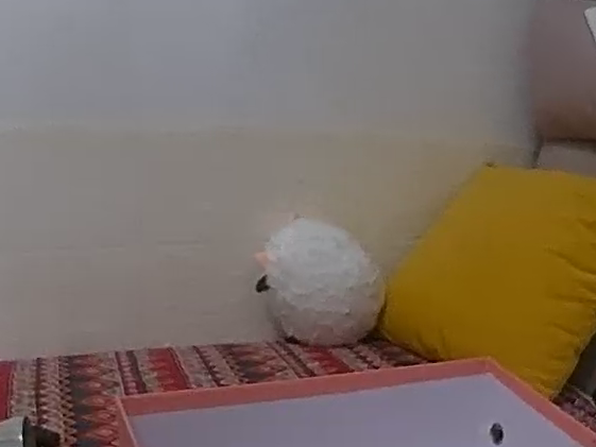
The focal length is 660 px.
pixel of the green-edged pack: green-edged pack not visible
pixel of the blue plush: not found
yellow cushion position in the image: (516,269)
